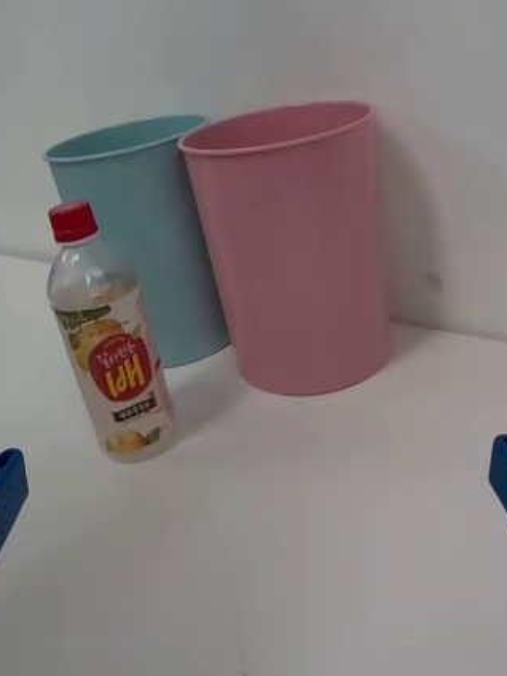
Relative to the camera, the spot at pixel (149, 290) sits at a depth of 58.9 cm.
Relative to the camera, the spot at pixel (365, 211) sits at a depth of 49.5 cm.
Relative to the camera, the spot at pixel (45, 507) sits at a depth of 48.8 cm.
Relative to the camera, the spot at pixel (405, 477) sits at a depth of 44.6 cm.
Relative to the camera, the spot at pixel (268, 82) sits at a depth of 58.6 cm.
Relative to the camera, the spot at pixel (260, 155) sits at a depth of 44.0 cm.
